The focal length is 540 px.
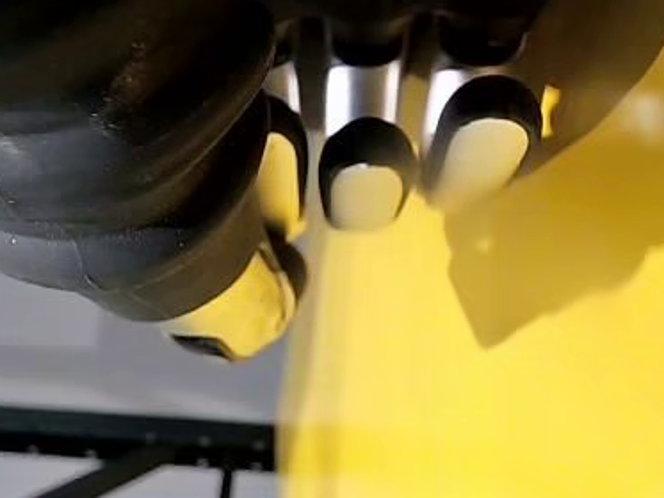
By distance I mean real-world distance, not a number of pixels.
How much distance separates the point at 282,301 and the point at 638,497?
0.070 meters

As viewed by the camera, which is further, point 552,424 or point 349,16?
point 552,424

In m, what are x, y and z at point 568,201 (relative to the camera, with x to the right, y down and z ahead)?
(0.052, -0.011, 0.124)

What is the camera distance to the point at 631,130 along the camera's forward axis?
0.107 metres

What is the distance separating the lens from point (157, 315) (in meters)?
0.080

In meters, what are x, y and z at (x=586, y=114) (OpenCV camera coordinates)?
(0.054, -0.029, 0.120)

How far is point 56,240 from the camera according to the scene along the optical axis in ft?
0.203

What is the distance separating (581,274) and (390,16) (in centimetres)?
6.8

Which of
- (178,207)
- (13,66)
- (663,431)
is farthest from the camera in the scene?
(663,431)

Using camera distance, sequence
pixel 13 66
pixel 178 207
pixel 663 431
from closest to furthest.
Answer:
pixel 13 66, pixel 178 207, pixel 663 431

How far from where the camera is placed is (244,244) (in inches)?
3.13

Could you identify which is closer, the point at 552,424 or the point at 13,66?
the point at 13,66

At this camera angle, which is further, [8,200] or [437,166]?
[437,166]

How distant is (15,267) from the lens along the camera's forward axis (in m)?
0.066

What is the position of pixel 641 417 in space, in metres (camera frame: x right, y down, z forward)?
(0.053, 0.029, 0.100)

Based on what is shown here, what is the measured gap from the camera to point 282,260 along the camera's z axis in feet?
0.349

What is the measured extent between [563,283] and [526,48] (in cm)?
6.2

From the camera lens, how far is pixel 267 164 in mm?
98

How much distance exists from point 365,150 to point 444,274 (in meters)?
0.091

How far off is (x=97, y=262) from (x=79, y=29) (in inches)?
1.21

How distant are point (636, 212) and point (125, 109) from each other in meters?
0.094

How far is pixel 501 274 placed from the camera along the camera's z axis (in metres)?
0.152

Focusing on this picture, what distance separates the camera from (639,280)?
0.337 feet
